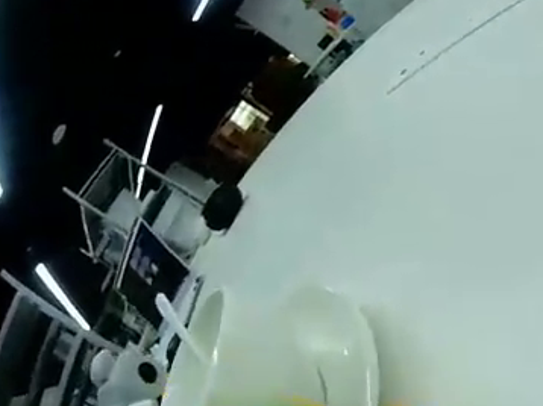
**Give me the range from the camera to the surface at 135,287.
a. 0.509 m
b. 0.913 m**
b

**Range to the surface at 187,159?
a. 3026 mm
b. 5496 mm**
b

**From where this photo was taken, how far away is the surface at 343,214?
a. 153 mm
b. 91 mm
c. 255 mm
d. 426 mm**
c

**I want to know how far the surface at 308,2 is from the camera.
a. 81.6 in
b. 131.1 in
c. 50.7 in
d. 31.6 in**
b

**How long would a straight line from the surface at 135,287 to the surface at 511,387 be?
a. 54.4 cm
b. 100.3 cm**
b

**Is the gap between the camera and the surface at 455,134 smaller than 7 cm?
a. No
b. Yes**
a

